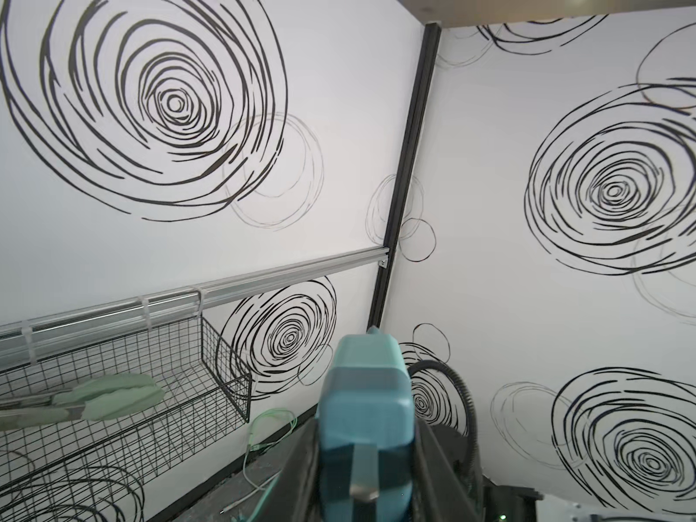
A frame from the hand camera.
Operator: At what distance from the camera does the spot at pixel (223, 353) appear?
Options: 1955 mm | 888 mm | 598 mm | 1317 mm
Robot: 598 mm
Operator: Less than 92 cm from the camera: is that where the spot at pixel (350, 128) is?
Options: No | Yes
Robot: Yes
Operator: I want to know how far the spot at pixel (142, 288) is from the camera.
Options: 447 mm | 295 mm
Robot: 447 mm
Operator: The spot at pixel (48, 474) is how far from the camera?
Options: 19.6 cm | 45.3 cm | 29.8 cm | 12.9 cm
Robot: 45.3 cm
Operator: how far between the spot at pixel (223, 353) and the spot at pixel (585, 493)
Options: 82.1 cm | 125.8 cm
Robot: 82.1 cm
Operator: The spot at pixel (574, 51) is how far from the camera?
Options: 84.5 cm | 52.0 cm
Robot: 52.0 cm
